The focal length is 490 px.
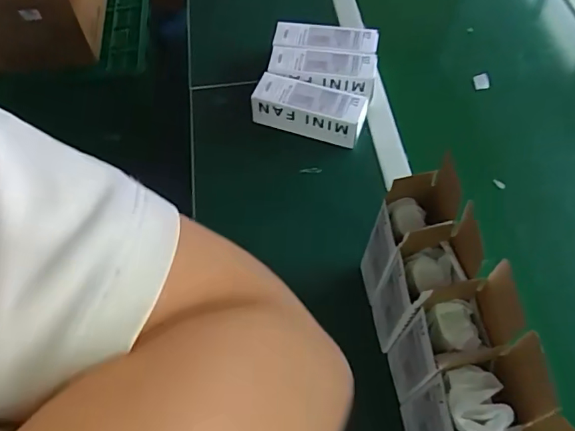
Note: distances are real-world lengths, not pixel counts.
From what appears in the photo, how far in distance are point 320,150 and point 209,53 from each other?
102.4cm

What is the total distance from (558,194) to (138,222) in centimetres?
85.8

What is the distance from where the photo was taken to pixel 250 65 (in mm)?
1732

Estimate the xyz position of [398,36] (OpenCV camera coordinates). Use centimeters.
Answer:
(32.5, -52.8, 147.0)

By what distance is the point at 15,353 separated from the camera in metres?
0.14

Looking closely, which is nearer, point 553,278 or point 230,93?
point 553,278

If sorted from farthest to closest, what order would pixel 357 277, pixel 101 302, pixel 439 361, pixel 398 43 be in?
pixel 398 43
pixel 357 277
pixel 439 361
pixel 101 302

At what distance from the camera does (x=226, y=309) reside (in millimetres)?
163

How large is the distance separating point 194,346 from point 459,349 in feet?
1.22

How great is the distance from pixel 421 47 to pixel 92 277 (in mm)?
1447

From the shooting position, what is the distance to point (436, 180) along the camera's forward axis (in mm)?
536

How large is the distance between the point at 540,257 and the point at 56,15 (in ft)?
4.08

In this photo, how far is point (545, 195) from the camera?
867 mm

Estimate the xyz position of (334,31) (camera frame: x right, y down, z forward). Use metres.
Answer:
(0.081, -0.320, 0.860)

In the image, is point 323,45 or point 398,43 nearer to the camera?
point 323,45

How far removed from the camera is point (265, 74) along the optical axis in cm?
80.5

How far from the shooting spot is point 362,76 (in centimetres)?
80.5

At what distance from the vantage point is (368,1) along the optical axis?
1.45 metres

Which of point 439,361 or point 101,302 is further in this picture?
point 439,361

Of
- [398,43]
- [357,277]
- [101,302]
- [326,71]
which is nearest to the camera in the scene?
[101,302]

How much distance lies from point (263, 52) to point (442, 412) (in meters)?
1.45

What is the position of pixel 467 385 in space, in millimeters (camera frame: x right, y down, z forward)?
(149, 142, 419)

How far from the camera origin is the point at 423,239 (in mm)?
507
